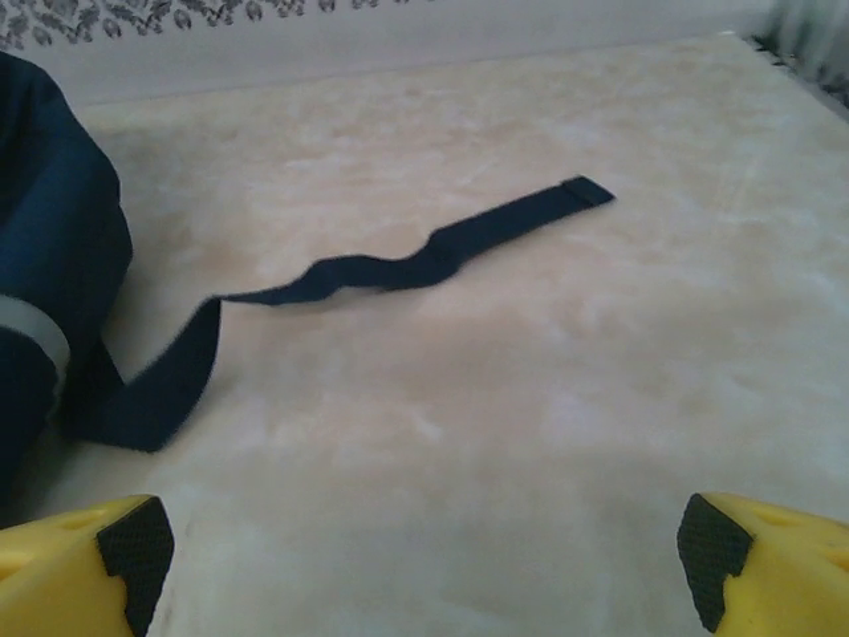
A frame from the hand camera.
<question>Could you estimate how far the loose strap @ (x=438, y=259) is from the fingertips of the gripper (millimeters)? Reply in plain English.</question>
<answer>The separation between the fingertips and the loose strap @ (x=438, y=259) measures 155 millimeters.</answer>
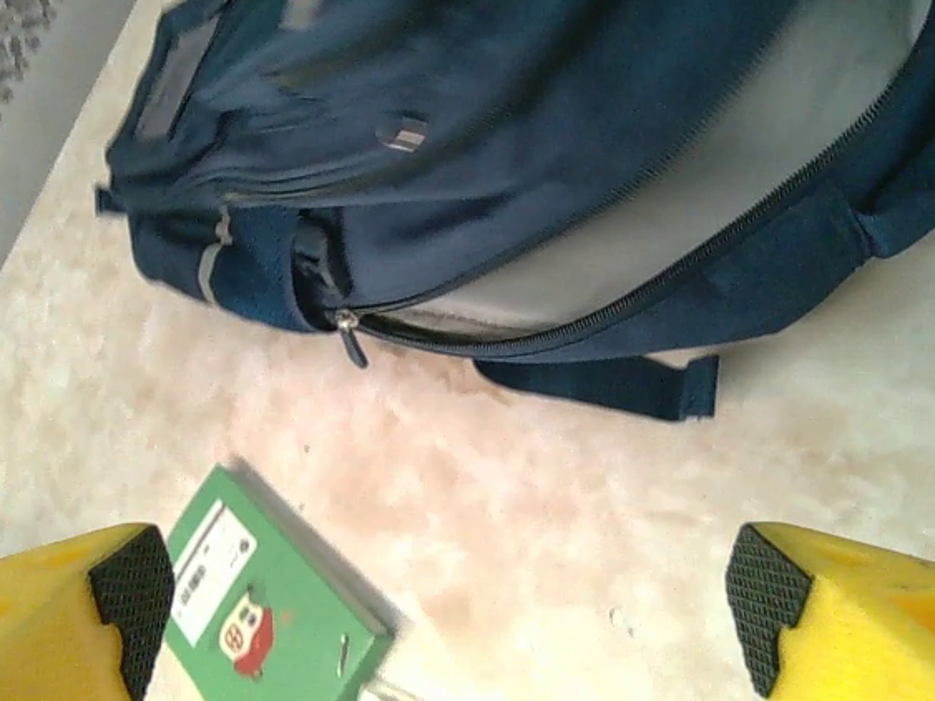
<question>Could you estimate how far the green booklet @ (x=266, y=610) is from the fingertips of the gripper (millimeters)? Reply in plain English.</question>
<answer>The separation between the fingertips and the green booklet @ (x=266, y=610) measures 281 millimeters.</answer>
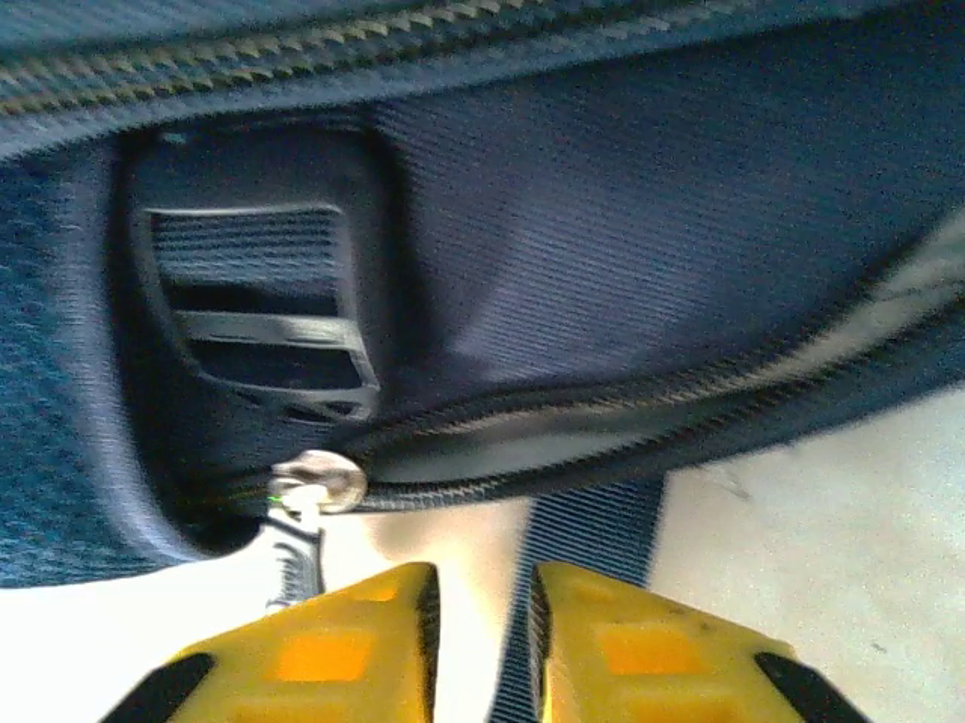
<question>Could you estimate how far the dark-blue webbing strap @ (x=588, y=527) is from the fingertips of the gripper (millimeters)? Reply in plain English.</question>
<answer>The separation between the fingertips and the dark-blue webbing strap @ (x=588, y=527) measures 26 millimeters.</answer>
